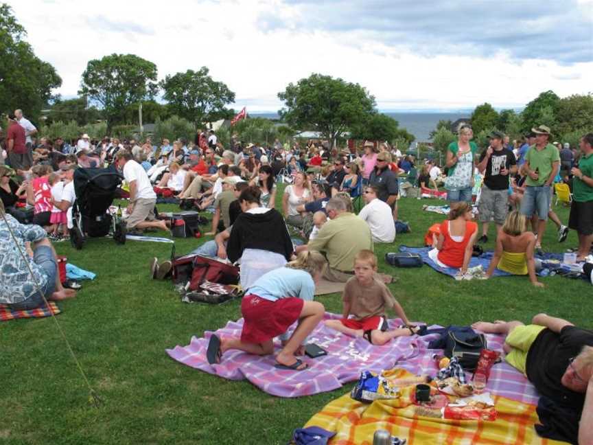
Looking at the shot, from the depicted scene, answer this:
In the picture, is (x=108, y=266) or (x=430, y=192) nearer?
(x=108, y=266)

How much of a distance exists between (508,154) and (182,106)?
5812cm

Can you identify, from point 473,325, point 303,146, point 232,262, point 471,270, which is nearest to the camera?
point 473,325

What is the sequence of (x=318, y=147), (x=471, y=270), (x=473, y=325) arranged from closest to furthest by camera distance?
(x=473, y=325), (x=471, y=270), (x=318, y=147)

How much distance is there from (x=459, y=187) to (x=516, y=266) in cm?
203

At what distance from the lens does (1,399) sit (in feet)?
13.4

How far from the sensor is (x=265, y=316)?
4.52 metres

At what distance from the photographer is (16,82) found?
1781 inches

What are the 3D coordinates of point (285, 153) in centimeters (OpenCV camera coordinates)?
(-54, -326, 2612)

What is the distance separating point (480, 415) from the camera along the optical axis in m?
3.77

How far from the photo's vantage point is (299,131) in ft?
190

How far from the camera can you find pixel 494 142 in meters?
8.80

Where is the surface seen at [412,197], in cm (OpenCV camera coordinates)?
(337, -73, 1599)

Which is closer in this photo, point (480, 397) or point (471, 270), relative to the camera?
point (480, 397)

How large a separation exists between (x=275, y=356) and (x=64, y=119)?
73624 millimetres

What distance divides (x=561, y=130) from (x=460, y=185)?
30106 millimetres

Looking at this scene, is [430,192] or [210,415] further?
[430,192]

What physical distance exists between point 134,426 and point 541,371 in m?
2.91

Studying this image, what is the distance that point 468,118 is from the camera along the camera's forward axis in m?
75.4

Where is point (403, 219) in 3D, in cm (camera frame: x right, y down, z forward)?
(239, -7, 1229)

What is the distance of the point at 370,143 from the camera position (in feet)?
44.4

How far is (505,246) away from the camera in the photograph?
24.5 ft

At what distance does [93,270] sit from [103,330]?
7.82 feet
